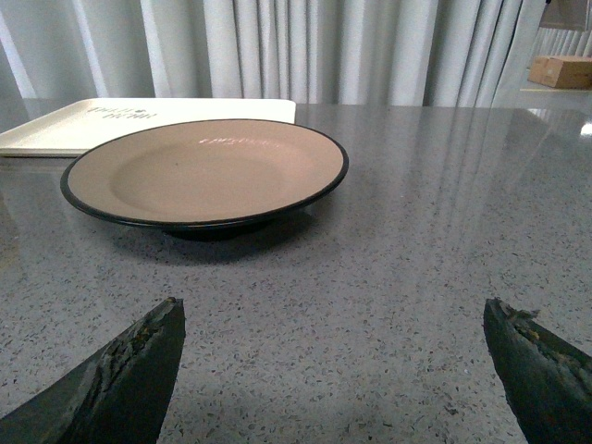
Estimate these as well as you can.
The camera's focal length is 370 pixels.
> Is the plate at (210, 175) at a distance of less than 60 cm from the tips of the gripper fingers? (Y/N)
Y.
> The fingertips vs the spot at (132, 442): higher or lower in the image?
Higher.
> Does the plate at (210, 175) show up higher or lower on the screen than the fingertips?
Higher.
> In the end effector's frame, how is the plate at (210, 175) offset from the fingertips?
Left by 9.1 cm, down by 6.4 cm, forward by 25.2 cm.
